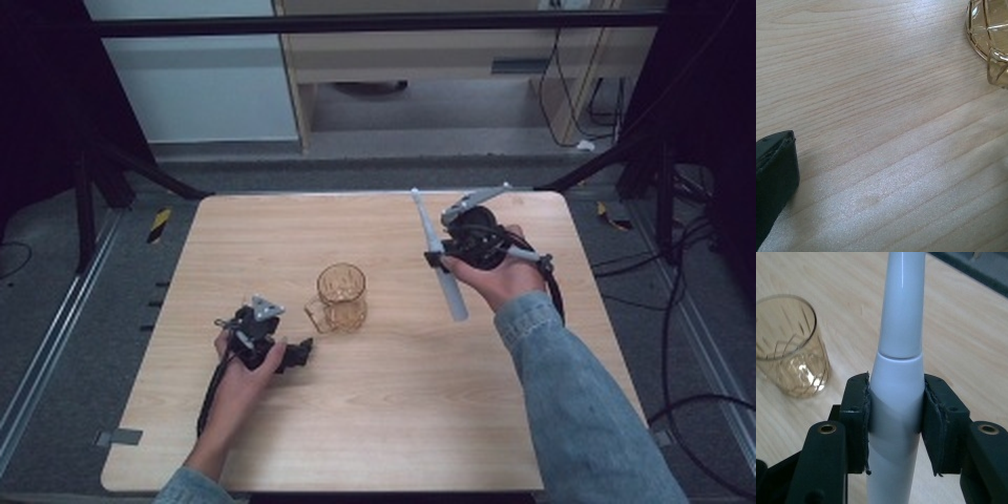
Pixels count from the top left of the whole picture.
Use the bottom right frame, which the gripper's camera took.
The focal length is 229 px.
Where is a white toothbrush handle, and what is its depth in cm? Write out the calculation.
Position in the image: (897, 389)
Endpoints: (870, 377), (923, 378)
Size in pixels = √((923 - 870)² + (378 - 377)²) = 53 px
True size ≈ 2.0 cm
Distance = focal length × true size / size in pixels = 229 × 2.0 / 53 = 8.6 cm
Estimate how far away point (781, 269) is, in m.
0.398
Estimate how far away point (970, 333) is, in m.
0.332
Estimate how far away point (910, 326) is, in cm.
7.8
